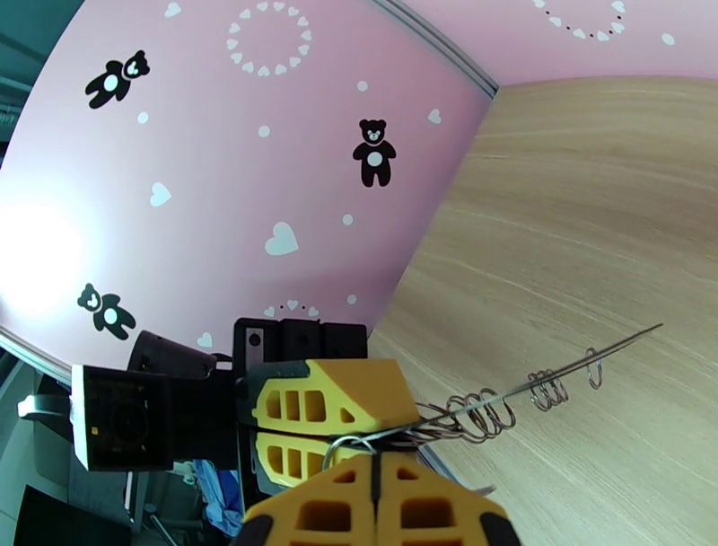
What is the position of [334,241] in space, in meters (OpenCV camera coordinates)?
(-0.078, -0.087, 0.798)

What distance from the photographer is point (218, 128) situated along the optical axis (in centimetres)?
65.4

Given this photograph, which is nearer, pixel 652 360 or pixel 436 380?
pixel 652 360

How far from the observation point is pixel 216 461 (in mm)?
158

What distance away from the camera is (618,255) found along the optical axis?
1.301 ft

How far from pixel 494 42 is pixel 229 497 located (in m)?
1.319

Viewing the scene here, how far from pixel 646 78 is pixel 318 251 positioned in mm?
736

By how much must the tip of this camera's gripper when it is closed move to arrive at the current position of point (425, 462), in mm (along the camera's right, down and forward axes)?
(82, 226, 436)

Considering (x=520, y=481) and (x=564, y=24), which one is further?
(x=564, y=24)

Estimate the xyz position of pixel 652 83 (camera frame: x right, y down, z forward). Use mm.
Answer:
(457, -324, 399)

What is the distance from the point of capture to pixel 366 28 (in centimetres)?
69.4

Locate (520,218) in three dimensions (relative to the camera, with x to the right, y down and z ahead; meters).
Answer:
(0.242, -0.103, 0.573)

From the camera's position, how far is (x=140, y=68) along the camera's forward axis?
55.3 cm

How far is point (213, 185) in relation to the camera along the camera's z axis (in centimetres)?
67.8

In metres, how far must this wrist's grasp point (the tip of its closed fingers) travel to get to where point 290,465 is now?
0.045

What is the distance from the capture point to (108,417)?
10.7 cm

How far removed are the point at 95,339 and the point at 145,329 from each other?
13.7 cm

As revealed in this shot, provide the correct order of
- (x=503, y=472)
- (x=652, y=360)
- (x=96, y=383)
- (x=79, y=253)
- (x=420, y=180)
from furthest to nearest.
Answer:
(x=420, y=180) → (x=79, y=253) → (x=503, y=472) → (x=652, y=360) → (x=96, y=383)

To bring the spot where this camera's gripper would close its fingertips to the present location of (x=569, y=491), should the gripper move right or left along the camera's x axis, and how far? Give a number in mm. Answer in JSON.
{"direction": "right", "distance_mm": 220}

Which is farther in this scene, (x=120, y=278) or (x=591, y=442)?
(x=120, y=278)

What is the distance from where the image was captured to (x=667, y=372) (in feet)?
0.950

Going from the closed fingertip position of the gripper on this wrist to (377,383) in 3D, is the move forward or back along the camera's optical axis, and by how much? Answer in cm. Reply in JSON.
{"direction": "forward", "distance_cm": 2.8}

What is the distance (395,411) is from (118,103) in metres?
0.796

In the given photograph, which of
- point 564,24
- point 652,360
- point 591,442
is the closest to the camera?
point 652,360

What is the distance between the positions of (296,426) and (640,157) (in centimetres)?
54.3

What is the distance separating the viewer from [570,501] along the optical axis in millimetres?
316

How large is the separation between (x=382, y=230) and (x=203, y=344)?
0.467 m
